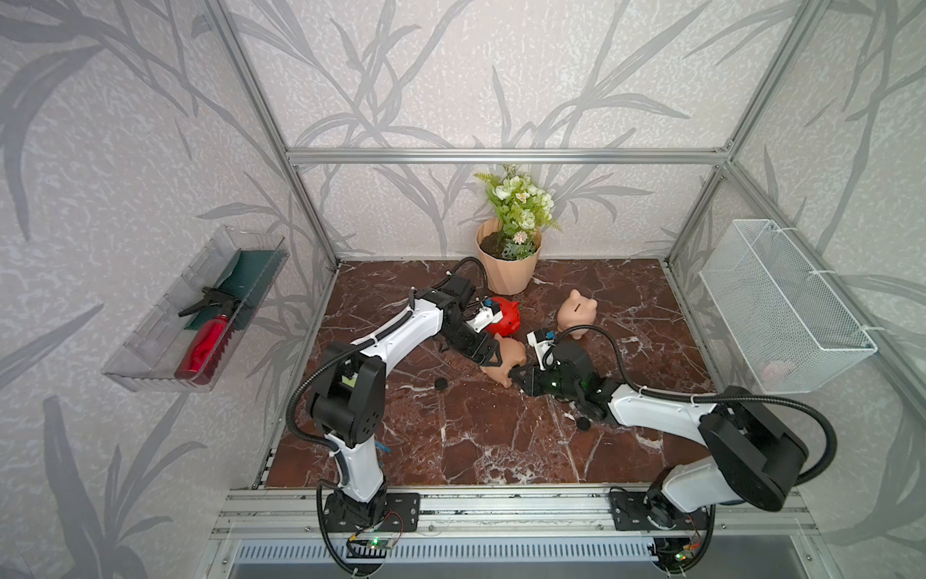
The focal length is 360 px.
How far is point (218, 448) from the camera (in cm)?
75.2
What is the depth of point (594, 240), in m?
1.226
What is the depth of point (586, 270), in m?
1.208
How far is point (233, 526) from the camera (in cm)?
73.7
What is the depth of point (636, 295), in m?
1.143
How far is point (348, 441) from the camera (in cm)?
49.7
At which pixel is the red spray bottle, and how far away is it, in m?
(214, 344), 0.579 m
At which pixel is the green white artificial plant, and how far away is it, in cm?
(521, 218), 94.0 cm
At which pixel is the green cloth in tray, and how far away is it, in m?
(248, 274), 0.763 m
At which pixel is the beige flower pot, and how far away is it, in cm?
(510, 260), 98.0 cm
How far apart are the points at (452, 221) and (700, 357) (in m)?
0.841
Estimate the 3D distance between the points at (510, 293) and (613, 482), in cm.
56.9
